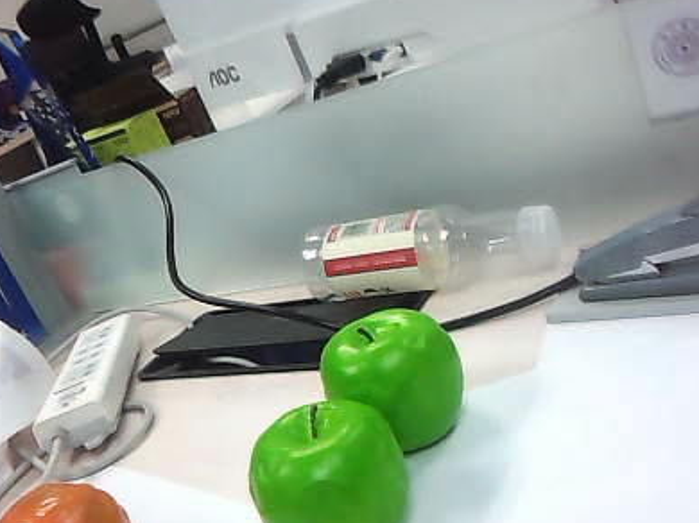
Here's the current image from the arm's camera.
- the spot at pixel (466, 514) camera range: 0.42 metres
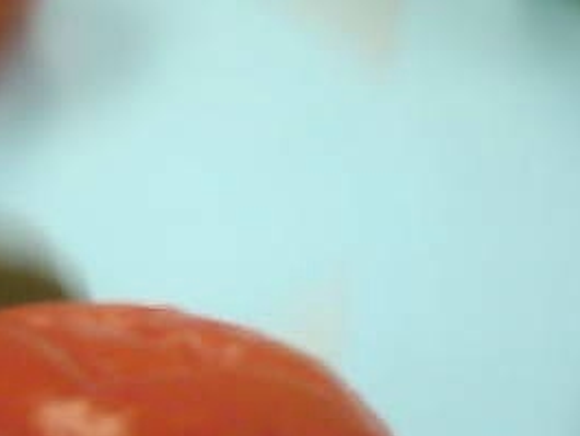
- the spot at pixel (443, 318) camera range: 0.23 metres
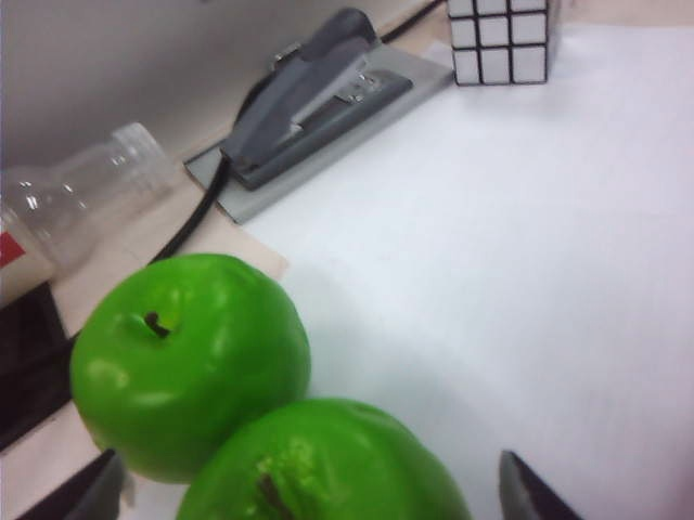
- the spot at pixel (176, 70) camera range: 0.34 metres
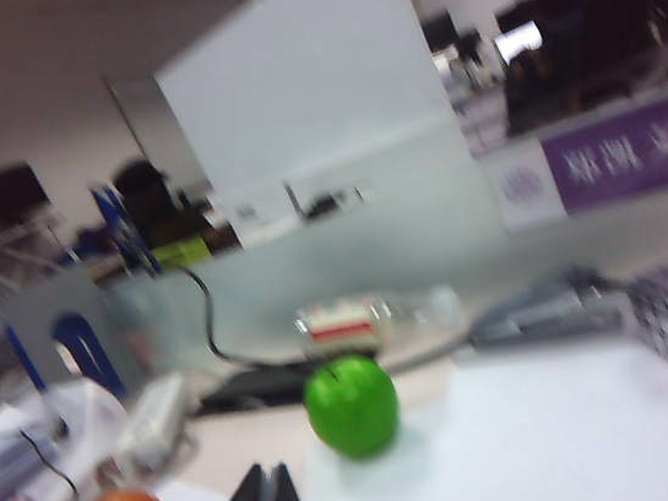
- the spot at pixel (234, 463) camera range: 0.58 metres
